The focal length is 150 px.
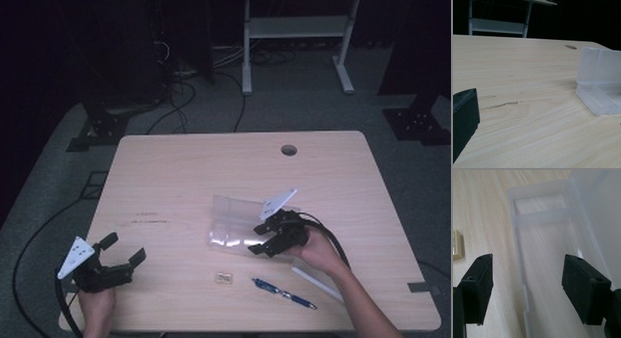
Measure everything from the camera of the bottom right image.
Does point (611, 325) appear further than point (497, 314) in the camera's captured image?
No

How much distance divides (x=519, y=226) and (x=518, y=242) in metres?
0.021

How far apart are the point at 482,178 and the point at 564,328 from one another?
0.704 feet

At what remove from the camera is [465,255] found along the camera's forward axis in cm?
16.2

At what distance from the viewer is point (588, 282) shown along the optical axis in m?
0.076

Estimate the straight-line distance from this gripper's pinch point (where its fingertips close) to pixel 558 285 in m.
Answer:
0.057

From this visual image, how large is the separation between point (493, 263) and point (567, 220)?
0.098 m

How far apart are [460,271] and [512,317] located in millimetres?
73

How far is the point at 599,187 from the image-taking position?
146 millimetres

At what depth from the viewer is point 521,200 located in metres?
0.196

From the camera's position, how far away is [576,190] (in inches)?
7.12

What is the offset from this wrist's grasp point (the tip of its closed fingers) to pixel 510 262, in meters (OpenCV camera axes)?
(-0.019, 0.003, 0.049)

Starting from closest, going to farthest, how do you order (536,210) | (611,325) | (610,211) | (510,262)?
(611,325) < (610,211) < (510,262) < (536,210)

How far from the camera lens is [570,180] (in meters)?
0.188

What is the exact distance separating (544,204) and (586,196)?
5.1 centimetres

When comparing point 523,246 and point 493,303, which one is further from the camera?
point 523,246

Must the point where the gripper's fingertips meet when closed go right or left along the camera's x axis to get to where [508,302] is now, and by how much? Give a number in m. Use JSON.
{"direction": "left", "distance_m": 0.018}

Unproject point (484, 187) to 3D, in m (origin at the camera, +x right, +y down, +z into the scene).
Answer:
(-0.074, -0.093, 0.203)

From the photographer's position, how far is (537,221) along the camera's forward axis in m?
0.182

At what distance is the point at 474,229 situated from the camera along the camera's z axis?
0.576ft

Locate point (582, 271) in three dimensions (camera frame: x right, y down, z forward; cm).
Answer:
(2.3, 0.9, 8.2)

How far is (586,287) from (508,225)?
0.128m

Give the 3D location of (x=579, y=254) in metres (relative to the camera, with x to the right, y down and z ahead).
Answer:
(0.043, 0.001, 0.168)

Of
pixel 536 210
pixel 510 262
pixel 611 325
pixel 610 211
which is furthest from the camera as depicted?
pixel 536 210

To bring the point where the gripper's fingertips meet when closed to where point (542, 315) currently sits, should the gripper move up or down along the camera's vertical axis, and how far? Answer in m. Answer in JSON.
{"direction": "down", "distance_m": 0.050}

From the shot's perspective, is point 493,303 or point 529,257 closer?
point 493,303

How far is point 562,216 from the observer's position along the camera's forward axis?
186 millimetres
